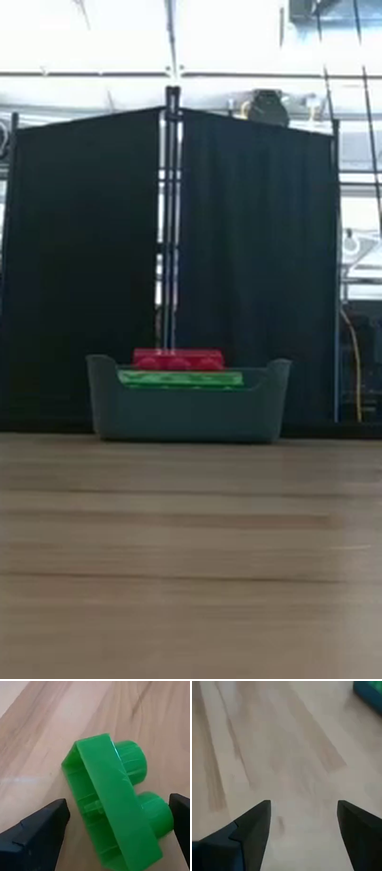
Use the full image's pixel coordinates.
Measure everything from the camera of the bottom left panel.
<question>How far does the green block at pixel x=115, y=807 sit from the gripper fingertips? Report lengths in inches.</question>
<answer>1.4 inches</answer>
